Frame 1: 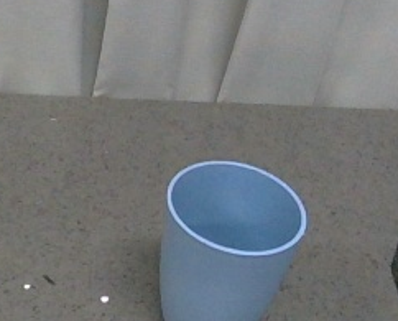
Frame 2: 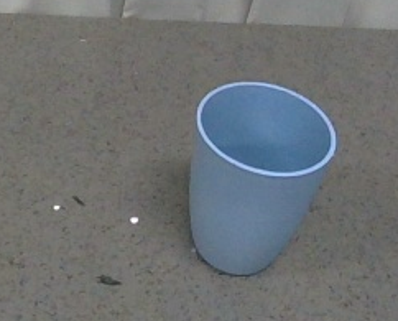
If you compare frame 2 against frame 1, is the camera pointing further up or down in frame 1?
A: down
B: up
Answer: B
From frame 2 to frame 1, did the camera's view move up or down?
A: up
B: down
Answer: A
